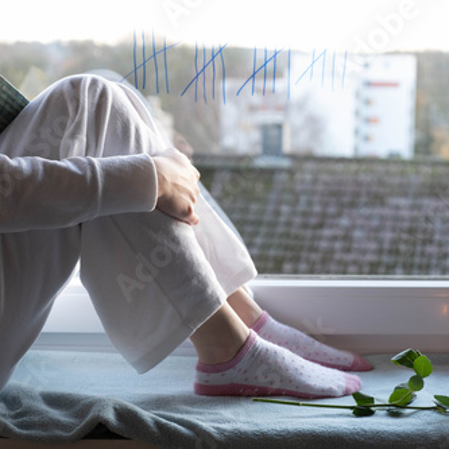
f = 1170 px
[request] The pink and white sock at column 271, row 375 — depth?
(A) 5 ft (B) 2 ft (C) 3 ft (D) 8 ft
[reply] (A) 5 ft
